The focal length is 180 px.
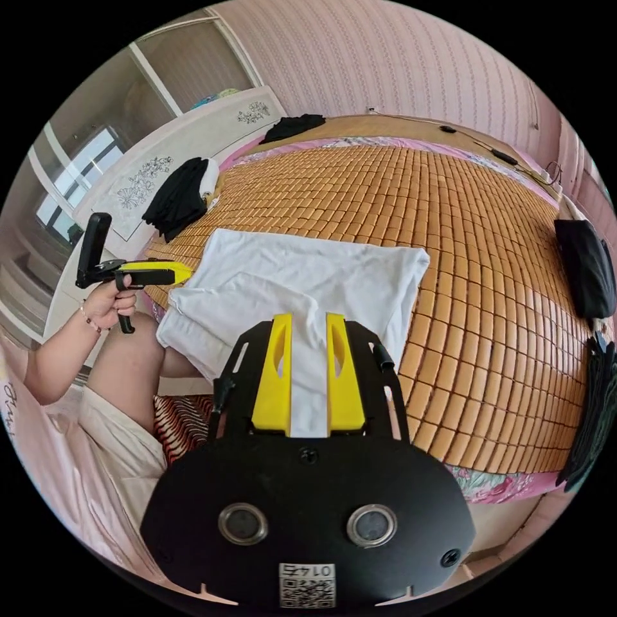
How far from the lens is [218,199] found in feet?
2.03

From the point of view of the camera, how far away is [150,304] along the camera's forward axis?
1.519 ft

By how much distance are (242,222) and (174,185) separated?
0.44 metres

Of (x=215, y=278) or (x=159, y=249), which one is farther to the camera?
(x=159, y=249)

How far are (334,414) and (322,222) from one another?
1.297ft

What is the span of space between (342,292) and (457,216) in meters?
0.33

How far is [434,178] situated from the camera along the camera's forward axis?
13.54 inches

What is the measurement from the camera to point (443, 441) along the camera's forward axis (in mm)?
154

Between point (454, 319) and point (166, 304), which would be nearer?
point (454, 319)

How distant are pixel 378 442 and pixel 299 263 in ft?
0.99

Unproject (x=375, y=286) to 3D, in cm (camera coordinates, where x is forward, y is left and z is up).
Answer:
(25.2, -9.5, 4.2)

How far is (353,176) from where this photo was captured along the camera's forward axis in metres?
0.43

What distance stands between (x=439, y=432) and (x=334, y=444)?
21.7cm

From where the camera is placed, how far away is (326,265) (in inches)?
11.62

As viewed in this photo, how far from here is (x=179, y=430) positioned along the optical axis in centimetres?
28.9

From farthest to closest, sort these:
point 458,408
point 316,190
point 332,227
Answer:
point 316,190 → point 332,227 → point 458,408

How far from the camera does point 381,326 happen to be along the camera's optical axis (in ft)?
0.74

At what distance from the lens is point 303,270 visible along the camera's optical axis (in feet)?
1.00

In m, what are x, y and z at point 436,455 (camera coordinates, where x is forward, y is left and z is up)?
(0.150, -0.157, -0.173)

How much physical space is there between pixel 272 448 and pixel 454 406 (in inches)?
9.46

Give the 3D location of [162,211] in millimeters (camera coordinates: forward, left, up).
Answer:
(494, 578, 407)

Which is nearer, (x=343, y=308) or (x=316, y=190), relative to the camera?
(x=343, y=308)

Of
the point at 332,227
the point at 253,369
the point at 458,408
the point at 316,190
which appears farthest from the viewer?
the point at 316,190
